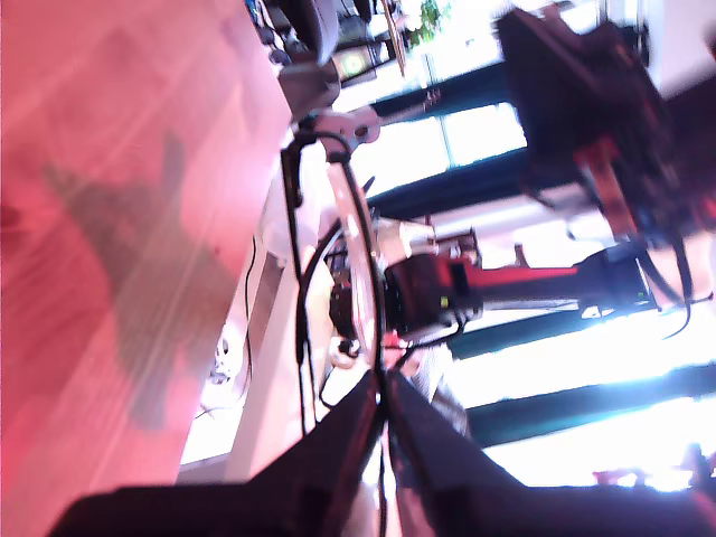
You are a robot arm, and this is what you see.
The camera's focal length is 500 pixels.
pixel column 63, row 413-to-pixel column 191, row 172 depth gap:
0.144 meters
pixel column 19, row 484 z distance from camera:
0.185 meters
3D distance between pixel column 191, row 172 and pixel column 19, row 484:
0.225 meters
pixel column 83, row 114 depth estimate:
0.261 meters
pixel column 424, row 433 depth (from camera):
0.095 meters
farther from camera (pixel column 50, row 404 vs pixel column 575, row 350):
Pixel column 575, row 350
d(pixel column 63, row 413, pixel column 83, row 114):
0.150 meters
